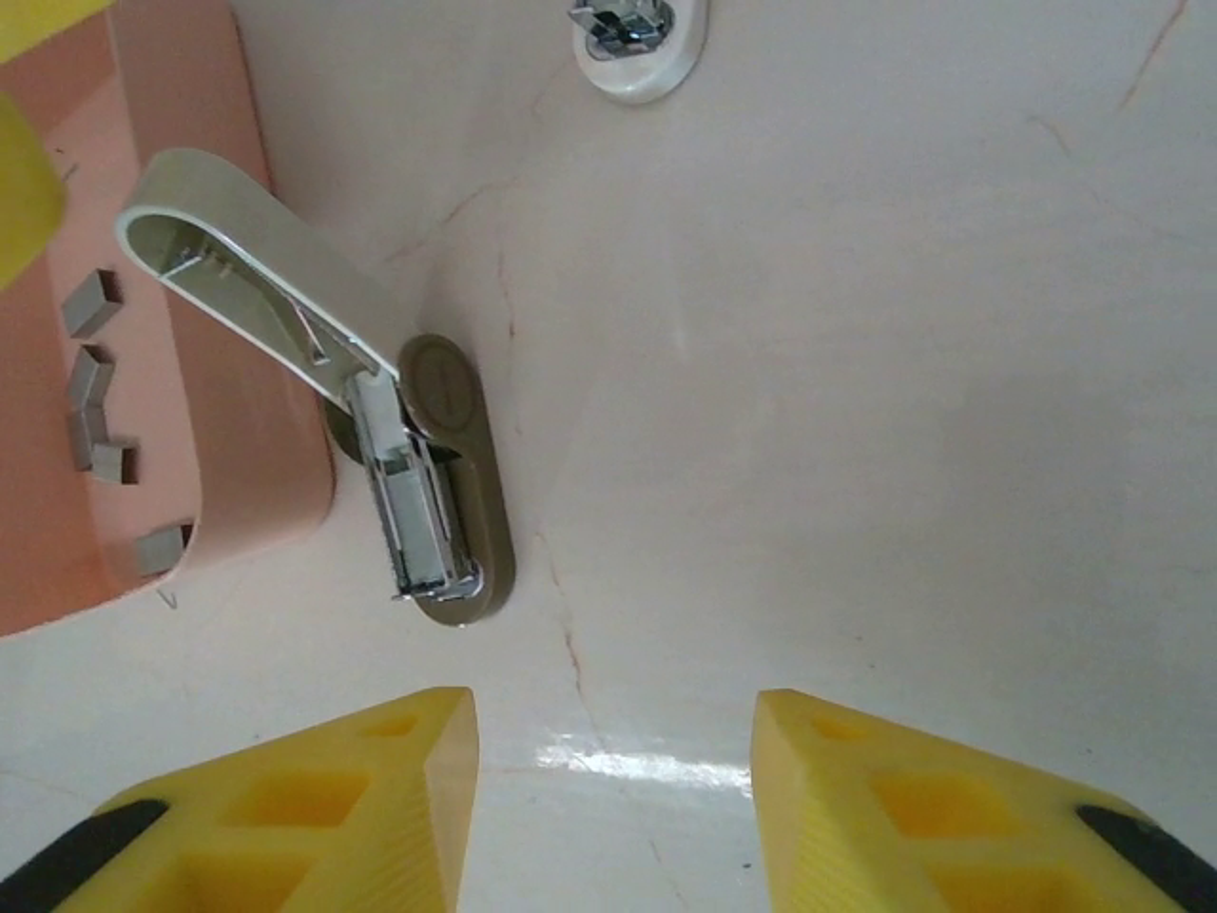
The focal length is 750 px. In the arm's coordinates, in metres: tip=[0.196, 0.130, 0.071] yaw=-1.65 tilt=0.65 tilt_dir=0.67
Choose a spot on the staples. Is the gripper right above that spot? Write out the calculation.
Staples: at (88, 381)
Where the gripper would land: (756, 624)
Error right in the picture: about -0.225 m
Error up in the picture: about 0.056 m
Picture right, in the arm's axes = (cos(yaw), sin(yaw)) = (cos(-1.65), sin(-1.65)) = (-0.079, -0.997)
Picture up, in the arm's axes = (-sin(yaw), cos(yaw)) = (0.997, -0.079)
Move = error right * picture right + error up * picture up = -0.225 * (-0.079, -0.997) + 0.056 * (0.997, -0.079) = (0.074, 0.220) m
Target = tip + move = (0.196, 0.130) + (0.074, 0.220) = (0.270, 0.350) m
Distance to move = sqrt(0.074^2 + 0.220^2) = 0.232 m
Lined up (within 0.02 m)? 0.232 >= 0.02, so no
